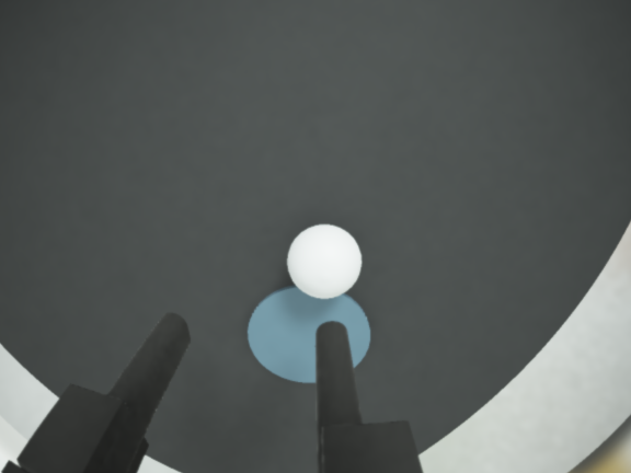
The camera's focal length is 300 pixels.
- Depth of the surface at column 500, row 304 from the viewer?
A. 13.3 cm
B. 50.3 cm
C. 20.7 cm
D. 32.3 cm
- C
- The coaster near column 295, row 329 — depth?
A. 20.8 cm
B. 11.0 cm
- A
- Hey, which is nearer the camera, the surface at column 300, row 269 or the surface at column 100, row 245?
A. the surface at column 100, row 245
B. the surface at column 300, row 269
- B
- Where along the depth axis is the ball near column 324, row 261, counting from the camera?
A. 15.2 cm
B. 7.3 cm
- A
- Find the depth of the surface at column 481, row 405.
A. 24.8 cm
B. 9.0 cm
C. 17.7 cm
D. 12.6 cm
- A
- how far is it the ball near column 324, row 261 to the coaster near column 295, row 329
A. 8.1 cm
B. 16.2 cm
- A
